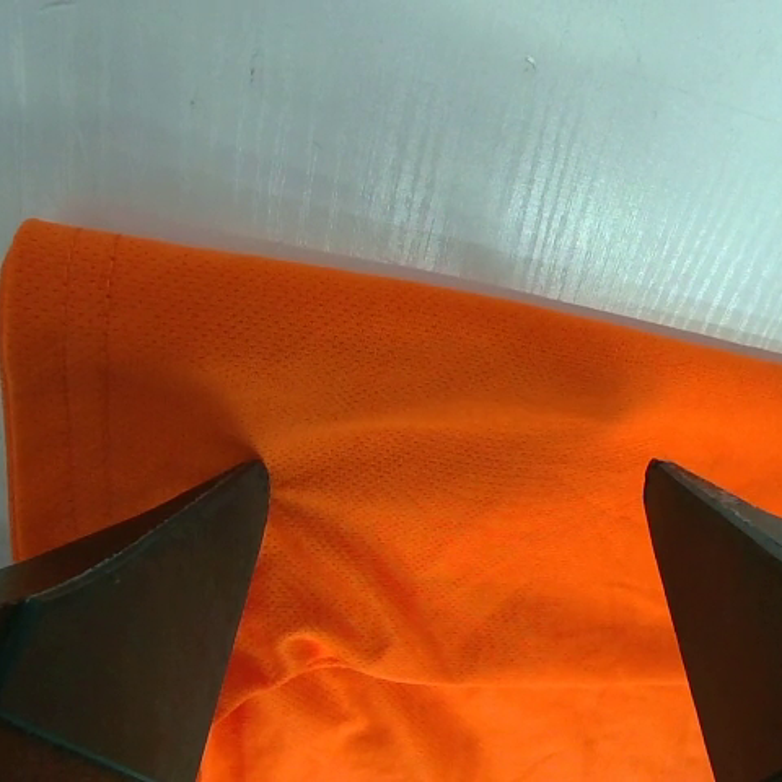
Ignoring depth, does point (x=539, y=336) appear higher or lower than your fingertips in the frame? Higher.
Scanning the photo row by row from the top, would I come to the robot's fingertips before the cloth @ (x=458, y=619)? Yes.
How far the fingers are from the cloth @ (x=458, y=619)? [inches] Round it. 2 inches.
